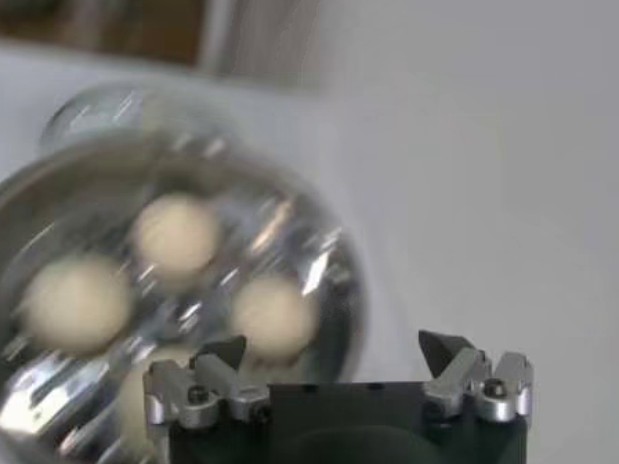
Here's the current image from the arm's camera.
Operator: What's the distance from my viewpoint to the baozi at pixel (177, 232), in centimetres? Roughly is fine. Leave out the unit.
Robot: 40
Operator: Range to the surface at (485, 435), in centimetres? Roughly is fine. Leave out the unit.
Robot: 14
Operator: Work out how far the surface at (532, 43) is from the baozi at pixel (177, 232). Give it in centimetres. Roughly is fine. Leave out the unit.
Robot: 39
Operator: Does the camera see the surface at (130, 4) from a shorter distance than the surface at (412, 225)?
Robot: Nope
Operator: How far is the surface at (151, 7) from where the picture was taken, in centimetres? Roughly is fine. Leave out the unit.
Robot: 209
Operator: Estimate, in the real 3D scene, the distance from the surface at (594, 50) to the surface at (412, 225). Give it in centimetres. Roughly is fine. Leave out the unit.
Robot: 30
